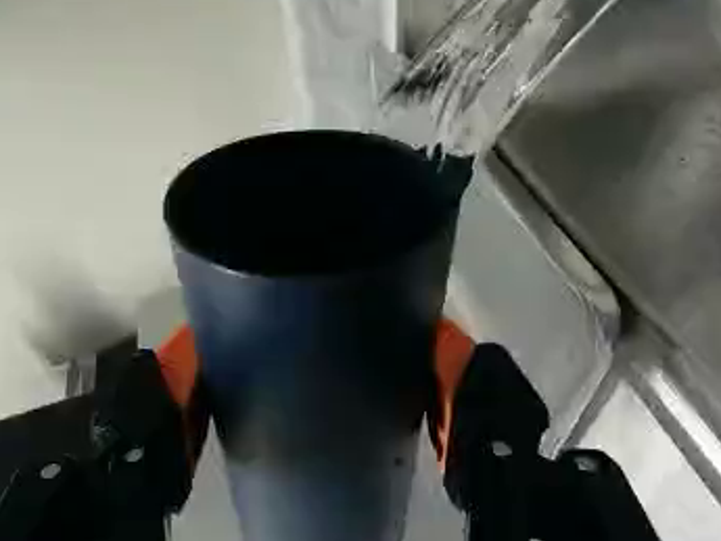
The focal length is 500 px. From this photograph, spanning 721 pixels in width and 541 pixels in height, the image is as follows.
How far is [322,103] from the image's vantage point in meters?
0.491

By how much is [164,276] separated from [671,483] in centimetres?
55.1

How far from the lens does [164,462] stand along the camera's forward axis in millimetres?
126

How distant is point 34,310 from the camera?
1.965 feet

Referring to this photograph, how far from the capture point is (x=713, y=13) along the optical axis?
34.4 centimetres

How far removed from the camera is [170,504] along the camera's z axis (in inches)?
5.16

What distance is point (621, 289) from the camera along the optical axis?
0.872 feet

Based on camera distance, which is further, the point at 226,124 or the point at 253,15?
the point at 226,124

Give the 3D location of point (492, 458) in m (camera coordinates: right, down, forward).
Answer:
(0.031, 0.045, 0.128)

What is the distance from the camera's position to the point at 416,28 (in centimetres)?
40.2

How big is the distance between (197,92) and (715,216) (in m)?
0.418

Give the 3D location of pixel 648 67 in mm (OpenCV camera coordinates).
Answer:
(187, -133, 336)

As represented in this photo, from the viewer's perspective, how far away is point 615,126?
0.319 m

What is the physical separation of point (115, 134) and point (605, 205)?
0.430 meters

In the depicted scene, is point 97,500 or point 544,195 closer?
point 97,500

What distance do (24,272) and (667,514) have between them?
630 mm

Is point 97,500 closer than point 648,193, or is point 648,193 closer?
point 97,500
